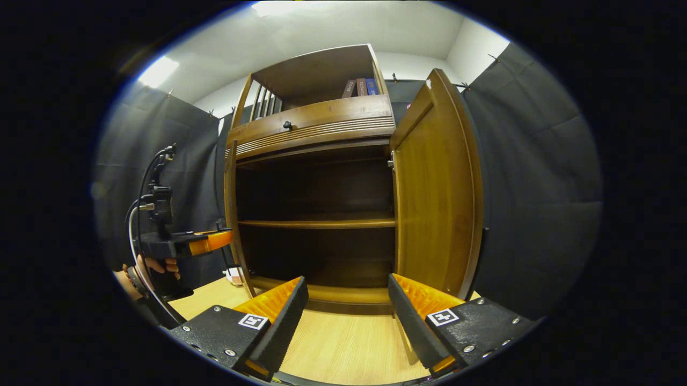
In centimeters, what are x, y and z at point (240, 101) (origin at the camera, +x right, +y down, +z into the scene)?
(-43.5, -45.1, 51.0)

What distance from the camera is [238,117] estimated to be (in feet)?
1.690

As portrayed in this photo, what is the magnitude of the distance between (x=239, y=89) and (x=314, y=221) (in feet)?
5.665

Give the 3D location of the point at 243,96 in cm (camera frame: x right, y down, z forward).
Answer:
(-43.4, -49.1, 52.4)

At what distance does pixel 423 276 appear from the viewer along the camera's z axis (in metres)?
0.196

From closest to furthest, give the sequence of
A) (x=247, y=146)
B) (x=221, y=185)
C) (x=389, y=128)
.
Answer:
1. (x=389, y=128)
2. (x=247, y=146)
3. (x=221, y=185)

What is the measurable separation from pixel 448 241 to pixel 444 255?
0.064 feet

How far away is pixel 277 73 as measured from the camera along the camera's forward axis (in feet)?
1.869

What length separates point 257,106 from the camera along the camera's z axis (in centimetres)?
78.2

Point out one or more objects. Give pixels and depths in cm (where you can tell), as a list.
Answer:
- wooden shoe cabinet (317,128): 41.9 cm
- small knob (287,125): 41.5 cm
- wooden floor (343,342)
- shelf (317,224): 42.7 cm

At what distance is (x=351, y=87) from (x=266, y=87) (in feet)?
1.528

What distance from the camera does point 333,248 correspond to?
0.816 meters

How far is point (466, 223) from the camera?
0.359 feet

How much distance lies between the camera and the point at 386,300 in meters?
0.424

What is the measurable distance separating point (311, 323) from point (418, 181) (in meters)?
0.560

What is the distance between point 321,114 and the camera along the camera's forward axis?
0.418 meters

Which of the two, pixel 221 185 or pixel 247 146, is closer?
pixel 247 146

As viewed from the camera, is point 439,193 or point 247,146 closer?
point 439,193
